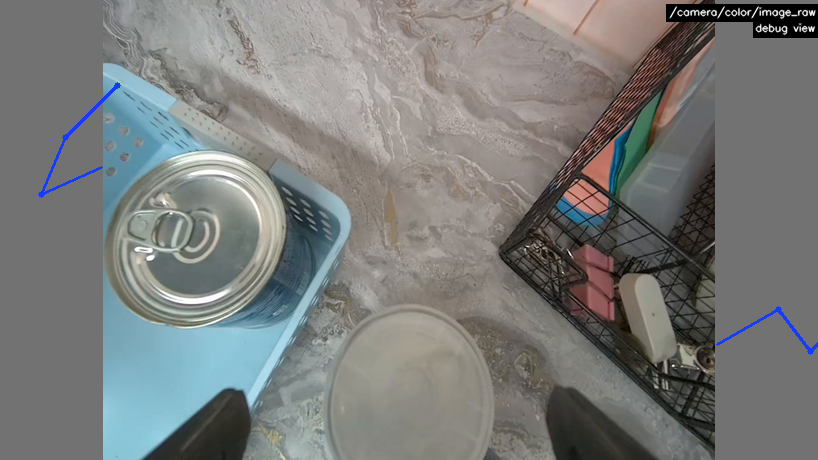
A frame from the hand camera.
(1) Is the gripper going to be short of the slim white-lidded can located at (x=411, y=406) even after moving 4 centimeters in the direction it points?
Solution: no
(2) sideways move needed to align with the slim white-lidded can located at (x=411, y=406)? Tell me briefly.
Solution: Roughly 0.2 centimeters right.
